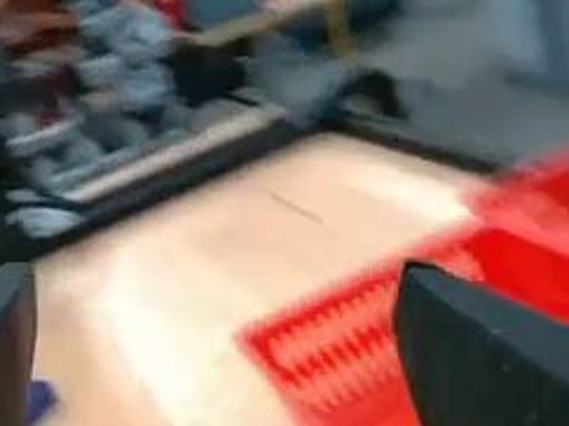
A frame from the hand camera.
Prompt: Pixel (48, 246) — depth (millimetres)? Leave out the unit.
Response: 719

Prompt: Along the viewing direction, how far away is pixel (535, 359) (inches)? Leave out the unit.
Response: 3.2

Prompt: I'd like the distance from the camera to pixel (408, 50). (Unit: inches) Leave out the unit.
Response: 165.6

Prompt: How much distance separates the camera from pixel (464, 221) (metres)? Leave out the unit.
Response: 0.556

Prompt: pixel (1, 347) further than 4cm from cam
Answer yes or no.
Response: yes

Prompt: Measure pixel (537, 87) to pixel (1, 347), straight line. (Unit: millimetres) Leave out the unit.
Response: 3460

